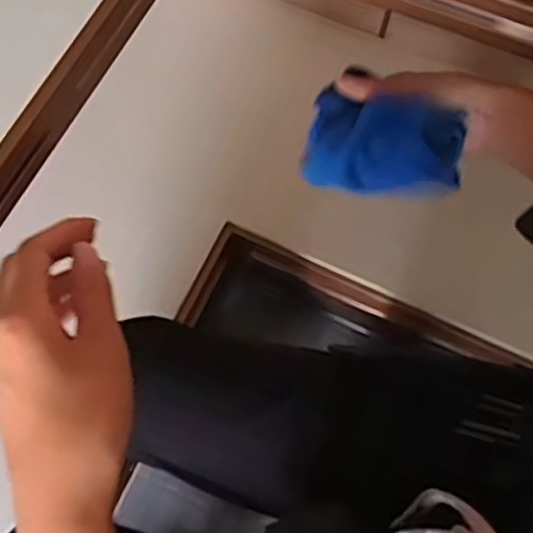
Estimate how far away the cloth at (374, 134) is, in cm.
55.8
